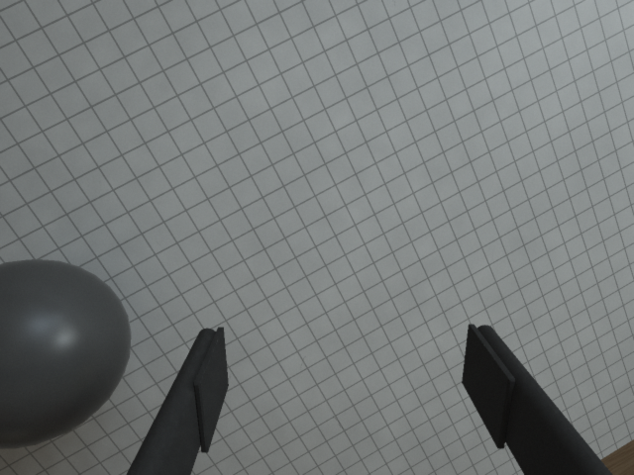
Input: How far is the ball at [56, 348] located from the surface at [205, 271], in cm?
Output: About 7.2 cm
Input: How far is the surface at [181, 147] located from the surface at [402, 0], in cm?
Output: About 11.9 cm
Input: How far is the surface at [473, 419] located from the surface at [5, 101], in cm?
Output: About 27.8 cm
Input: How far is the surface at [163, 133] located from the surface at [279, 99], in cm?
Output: About 5.3 cm
